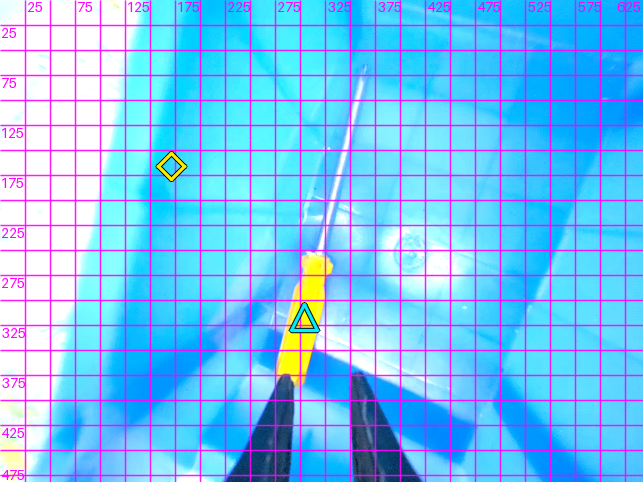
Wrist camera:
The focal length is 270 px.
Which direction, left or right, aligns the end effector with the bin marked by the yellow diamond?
left

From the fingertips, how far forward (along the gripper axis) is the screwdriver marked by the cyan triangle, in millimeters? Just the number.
48

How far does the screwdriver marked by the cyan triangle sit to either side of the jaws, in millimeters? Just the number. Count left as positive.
3

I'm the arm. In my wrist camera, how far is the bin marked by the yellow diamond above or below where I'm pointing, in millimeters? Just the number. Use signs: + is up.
74

